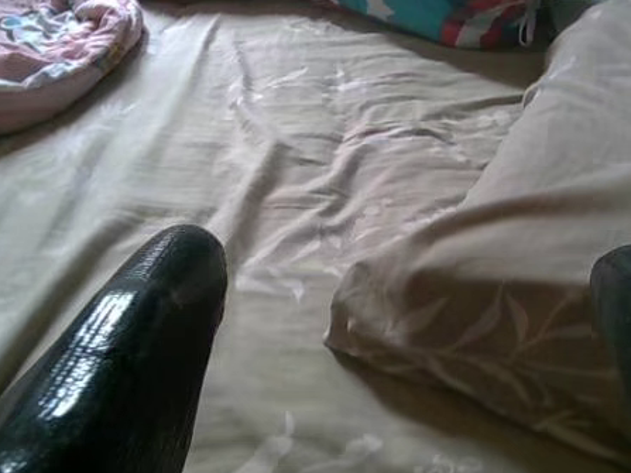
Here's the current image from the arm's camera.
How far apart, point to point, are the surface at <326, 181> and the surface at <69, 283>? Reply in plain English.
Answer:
The straight-line distance between the surface at <326, 181> and the surface at <69, 283> is 10.3 inches.
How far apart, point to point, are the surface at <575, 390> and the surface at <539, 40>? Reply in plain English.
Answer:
The straight-line distance between the surface at <575, 390> and the surface at <539, 40> is 24.4 inches.
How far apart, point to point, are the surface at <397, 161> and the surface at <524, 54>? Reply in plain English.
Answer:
The straight-line distance between the surface at <397, 161> and the surface at <524, 54> is 11.7 inches.
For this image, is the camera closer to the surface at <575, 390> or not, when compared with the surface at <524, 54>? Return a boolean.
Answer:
true
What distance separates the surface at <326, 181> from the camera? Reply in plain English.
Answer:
The picture puts the surface at <326, 181> at a depth of 23.9 inches.
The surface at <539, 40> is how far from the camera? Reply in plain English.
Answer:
The surface at <539, 40> sits 30.7 inches from the camera.
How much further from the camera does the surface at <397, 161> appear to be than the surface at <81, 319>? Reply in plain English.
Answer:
The range offset of the surface at <397, 161> beyond the surface at <81, 319> is 21.8 inches.
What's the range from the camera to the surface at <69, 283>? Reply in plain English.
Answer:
The surface at <69, 283> has a depth from the camera of 20.1 inches.
